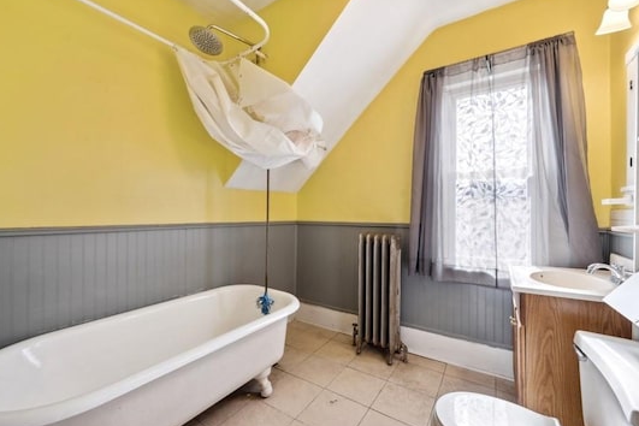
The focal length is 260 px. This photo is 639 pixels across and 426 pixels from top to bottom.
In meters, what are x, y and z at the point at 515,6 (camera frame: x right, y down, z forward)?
(1.31, -1.39, 1.76)

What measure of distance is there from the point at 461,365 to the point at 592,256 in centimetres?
109

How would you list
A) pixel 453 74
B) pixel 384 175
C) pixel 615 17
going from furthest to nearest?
pixel 384 175
pixel 453 74
pixel 615 17

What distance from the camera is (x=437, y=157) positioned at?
75.7 inches

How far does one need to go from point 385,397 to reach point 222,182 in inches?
73.9

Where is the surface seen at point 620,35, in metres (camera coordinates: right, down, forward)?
(1.62, -0.97, 1.44)

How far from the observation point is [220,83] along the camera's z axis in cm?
162

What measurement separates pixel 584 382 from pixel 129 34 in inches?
107

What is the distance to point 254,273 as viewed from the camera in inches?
94.2

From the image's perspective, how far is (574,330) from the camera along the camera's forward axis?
115cm

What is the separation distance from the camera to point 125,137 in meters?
1.55

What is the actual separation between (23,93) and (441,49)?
8.39 feet

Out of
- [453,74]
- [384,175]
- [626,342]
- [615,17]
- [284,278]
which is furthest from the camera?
[284,278]

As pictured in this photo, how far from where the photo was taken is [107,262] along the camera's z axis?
150cm

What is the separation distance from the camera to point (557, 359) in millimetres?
1173

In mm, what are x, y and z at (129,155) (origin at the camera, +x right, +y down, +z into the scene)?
(-1171, -355, 1569)

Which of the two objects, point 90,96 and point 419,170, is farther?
point 419,170

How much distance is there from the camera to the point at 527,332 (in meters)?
1.23

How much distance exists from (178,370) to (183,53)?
5.66 ft

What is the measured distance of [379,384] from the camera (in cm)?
176

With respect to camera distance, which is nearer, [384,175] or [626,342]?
[626,342]

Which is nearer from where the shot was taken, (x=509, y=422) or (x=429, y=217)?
(x=509, y=422)

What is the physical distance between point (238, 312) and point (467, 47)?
8.42 feet
